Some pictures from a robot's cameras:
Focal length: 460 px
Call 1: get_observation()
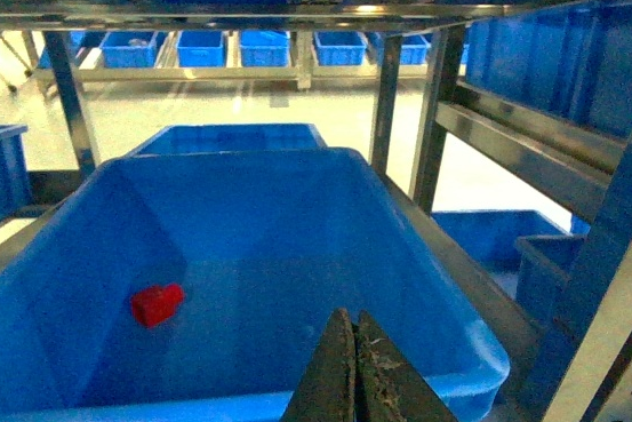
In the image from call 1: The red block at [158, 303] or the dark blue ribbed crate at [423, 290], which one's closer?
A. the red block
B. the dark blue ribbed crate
B.
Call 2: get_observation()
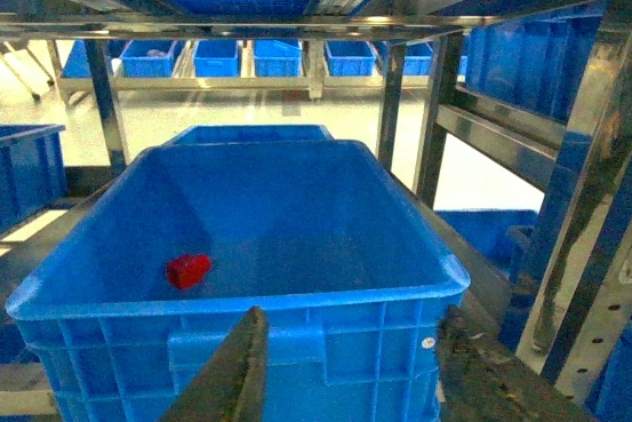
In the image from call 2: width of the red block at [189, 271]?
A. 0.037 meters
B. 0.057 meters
B.
